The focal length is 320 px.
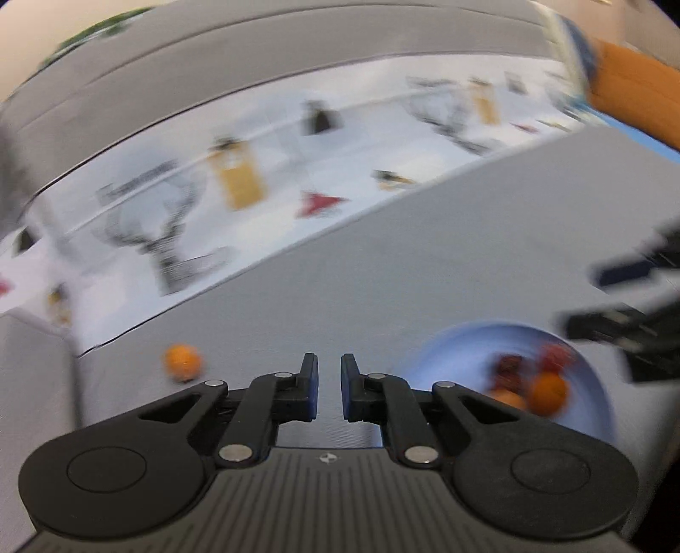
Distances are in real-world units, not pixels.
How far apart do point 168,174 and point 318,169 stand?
0.251 metres

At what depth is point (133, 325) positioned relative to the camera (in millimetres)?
375

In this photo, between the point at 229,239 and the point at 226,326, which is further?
the point at 229,239

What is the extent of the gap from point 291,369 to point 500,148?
618 millimetres

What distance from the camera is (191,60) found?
37.7cm

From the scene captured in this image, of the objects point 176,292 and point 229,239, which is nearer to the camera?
point 176,292

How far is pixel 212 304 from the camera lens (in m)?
0.382

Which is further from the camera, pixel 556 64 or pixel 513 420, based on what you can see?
pixel 556 64

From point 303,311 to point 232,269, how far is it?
140 mm

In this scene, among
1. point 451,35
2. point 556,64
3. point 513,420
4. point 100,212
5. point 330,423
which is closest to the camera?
point 513,420

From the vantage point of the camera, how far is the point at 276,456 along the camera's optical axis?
0.199ft

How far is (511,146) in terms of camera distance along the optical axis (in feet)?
1.896

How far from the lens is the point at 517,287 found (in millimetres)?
312

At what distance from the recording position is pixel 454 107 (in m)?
0.604

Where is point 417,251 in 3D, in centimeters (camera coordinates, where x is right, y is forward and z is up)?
(10.7, 38.5, 4.0)

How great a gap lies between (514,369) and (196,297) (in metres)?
0.378

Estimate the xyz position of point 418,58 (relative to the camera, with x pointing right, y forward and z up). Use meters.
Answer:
(0.182, 0.531, 0.476)

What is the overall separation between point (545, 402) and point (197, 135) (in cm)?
55.8

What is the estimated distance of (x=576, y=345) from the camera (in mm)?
243

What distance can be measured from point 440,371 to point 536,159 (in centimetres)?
54.1

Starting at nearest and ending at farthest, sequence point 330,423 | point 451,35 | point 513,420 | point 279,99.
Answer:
1. point 513,420
2. point 330,423
3. point 279,99
4. point 451,35

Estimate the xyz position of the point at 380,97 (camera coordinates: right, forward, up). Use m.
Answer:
(0.092, 0.531, 0.357)

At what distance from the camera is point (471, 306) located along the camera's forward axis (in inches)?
12.19
